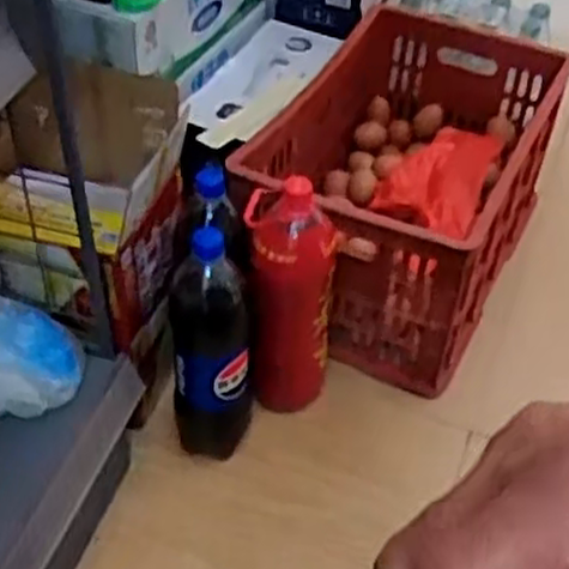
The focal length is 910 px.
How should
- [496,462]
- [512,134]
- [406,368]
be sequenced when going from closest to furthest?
[496,462]
[406,368]
[512,134]

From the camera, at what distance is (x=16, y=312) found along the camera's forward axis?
0.90 metres

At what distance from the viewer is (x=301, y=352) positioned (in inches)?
42.46

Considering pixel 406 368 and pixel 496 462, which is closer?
pixel 496 462

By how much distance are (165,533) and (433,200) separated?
0.56 meters

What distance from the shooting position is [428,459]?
111.4 cm

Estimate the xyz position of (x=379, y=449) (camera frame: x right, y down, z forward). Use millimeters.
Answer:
(115, 202, 1110)

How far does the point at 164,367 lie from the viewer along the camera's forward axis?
1092 mm

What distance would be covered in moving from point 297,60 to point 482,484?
40.89 inches

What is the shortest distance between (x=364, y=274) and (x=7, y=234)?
1.373ft

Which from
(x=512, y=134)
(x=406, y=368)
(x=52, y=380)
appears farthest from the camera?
(x=512, y=134)

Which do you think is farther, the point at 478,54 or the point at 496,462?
the point at 478,54

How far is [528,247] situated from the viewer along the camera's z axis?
126.5 cm

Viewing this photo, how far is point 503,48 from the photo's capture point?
1222 mm

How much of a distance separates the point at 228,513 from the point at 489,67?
0.69m

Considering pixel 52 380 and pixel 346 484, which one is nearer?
pixel 52 380

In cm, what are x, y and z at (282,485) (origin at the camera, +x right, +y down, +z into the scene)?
(-0.3, 23.3, 105.5)

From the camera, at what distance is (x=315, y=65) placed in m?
1.21

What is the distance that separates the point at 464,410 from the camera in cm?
115.0

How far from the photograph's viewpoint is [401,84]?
52.92 inches

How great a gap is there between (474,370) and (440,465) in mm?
136

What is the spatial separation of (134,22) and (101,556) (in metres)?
0.57

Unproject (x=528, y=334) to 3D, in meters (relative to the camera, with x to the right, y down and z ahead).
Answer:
(0.327, 0.067, 1.218)
